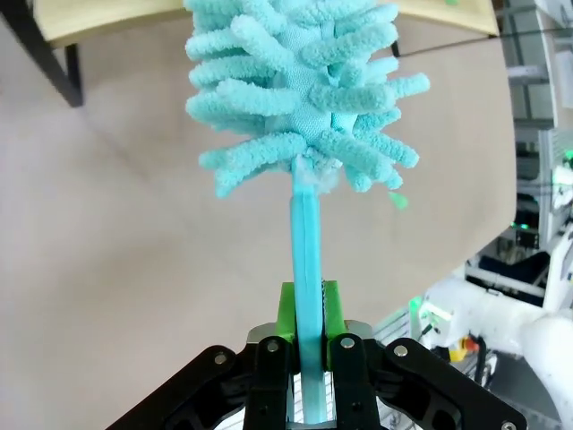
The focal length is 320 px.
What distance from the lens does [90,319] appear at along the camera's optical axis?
274 millimetres

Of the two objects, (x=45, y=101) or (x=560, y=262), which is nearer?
(x=45, y=101)

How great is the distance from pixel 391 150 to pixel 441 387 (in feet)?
0.291

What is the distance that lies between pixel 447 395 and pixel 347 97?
9.5 cm

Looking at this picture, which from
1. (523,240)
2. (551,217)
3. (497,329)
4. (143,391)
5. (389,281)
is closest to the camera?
(143,391)

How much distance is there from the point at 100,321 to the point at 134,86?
23.1cm

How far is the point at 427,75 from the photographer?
439 millimetres

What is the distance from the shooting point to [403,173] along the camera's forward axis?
441mm

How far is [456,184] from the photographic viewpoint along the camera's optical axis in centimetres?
51.2

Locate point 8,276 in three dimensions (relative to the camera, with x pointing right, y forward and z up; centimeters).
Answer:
(-26.8, 22.6, -5.4)

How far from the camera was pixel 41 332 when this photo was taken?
24.8 centimetres

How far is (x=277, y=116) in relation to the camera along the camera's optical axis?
106 mm

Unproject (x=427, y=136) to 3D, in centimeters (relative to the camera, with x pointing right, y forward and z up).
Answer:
(21.5, 45.7, 12.8)

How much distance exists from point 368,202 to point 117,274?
1.021 feet

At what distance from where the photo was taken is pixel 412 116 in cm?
43.4

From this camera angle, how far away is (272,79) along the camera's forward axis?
105 mm

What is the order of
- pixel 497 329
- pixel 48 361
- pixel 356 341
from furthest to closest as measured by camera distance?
1. pixel 497 329
2. pixel 48 361
3. pixel 356 341

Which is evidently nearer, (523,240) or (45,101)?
(45,101)

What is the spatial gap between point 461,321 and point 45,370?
78.0 cm

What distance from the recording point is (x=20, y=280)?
0.763 ft

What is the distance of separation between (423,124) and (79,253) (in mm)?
478

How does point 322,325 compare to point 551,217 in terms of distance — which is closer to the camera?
point 322,325

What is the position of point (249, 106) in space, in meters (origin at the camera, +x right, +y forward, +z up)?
(-0.012, 0.095, 0.035)
